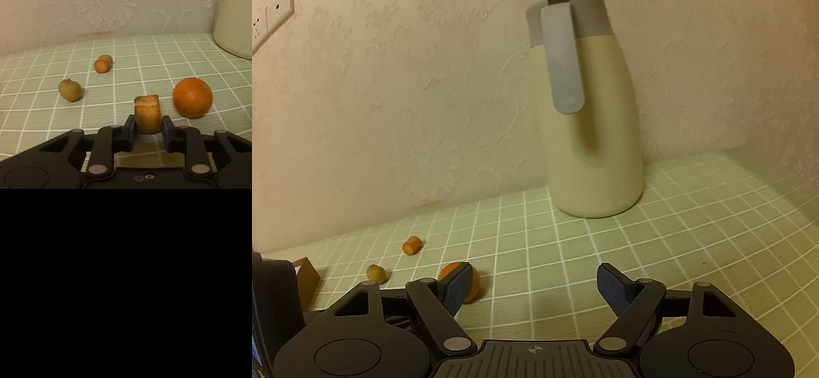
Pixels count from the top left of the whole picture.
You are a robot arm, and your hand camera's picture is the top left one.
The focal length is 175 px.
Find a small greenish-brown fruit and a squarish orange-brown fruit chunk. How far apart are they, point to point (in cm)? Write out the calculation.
Small greenish-brown fruit: pixel (69, 90), depth: about 18.2 cm
Squarish orange-brown fruit chunk: pixel (147, 113), depth: about 13.2 cm
Gap in the image plane: about 9.0 cm
Depth gap = 18.2 - 13.2 = 5.0 cm
Straight-line distance = sqrt(gap in the image plane^2 + depth gap^2) = sqrt(9.0^2 + 5.0^2) = 10.3 cm
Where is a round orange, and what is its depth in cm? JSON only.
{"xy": [192, 97], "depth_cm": 16.2}
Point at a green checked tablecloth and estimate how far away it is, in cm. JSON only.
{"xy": [224, 71], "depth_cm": 25.0}
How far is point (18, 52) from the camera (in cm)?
31.8
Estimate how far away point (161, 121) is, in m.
0.14
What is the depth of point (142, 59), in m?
0.27
